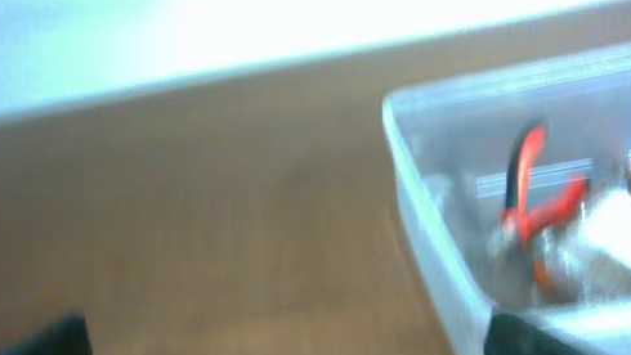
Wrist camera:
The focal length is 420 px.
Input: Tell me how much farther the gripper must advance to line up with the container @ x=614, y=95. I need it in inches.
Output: 9.3 inches
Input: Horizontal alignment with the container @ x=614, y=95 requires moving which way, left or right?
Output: Right
